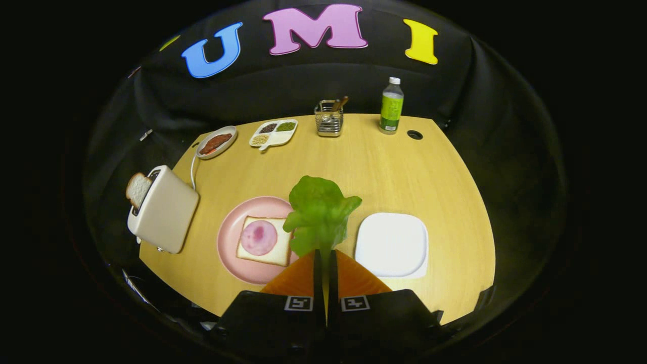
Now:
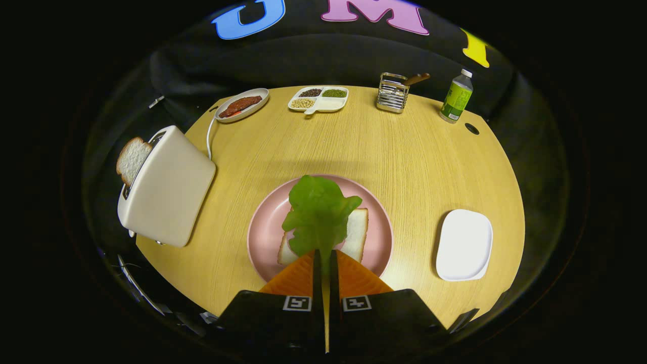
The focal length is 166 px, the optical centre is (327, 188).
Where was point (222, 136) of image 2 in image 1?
[202, 170]
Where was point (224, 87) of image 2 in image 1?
[203, 123]
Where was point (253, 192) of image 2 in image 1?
[225, 213]
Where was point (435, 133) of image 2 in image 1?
[369, 149]
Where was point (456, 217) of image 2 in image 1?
[376, 220]
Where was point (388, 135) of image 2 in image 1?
[323, 158]
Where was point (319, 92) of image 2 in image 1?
[275, 126]
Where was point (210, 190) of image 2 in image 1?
[196, 213]
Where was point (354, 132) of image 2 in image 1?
[295, 160]
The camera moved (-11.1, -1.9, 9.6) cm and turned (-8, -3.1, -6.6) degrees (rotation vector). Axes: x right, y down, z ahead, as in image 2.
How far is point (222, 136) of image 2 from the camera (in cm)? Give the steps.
Same point in image 1: (202, 170)
Lens distortion: too large to triangulate
Depth by eye ≈ 39.9 cm
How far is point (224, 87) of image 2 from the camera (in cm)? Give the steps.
Same point in image 1: (203, 123)
Lens distortion: too large to triangulate
Depth by eye ≈ 52.5 cm
